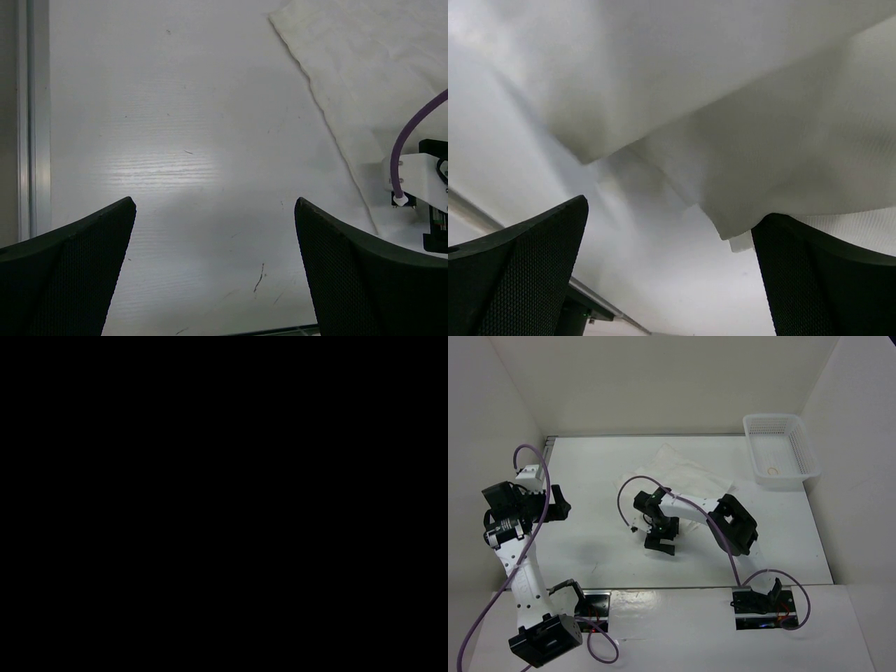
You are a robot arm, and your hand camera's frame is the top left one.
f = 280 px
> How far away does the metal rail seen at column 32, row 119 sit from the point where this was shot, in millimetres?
354 mm
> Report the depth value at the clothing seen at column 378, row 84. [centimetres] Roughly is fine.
41 cm
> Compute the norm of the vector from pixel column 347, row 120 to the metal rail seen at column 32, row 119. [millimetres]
434 mm
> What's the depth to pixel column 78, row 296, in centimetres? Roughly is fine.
9 cm
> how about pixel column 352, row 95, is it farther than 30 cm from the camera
yep
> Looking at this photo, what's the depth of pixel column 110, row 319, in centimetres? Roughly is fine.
35 cm
